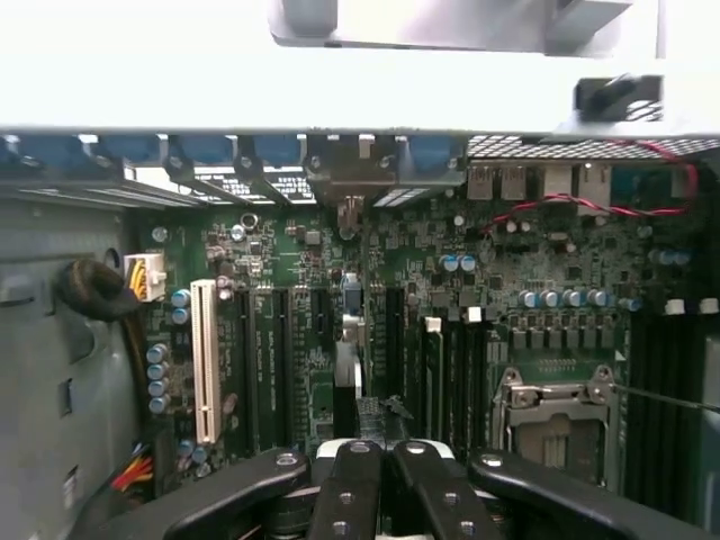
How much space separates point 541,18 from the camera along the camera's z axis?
25.4 centimetres

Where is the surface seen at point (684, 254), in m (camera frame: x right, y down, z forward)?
(0.184, -0.012, 0.248)

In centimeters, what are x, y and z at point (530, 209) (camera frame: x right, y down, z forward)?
(9.4, -3.6, 24.3)

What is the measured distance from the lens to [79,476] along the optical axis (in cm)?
19.0

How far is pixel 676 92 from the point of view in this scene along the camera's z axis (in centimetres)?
9.5

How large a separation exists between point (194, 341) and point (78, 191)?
0.10m

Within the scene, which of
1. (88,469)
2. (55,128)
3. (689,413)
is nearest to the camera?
(55,128)

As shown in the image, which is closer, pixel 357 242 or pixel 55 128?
pixel 55 128

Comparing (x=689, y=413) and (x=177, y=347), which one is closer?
(x=177, y=347)

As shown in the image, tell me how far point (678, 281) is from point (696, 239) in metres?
0.03

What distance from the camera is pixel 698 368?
10.25 inches

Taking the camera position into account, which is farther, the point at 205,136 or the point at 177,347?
the point at 177,347

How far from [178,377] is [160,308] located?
3.9 cm

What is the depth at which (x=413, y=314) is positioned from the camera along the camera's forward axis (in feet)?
0.81

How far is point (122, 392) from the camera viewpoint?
8.96 inches

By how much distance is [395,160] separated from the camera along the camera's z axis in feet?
0.43

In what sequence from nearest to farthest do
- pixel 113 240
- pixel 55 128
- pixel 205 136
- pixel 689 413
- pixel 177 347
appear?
pixel 55 128
pixel 205 136
pixel 113 240
pixel 177 347
pixel 689 413

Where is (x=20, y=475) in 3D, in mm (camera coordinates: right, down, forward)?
(-120, 71, 155)

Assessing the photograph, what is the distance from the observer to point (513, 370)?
25.3cm

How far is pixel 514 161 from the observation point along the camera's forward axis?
213mm

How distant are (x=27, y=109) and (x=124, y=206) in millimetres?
137

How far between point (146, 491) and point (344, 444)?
0.535 ft

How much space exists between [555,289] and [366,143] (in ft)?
0.56
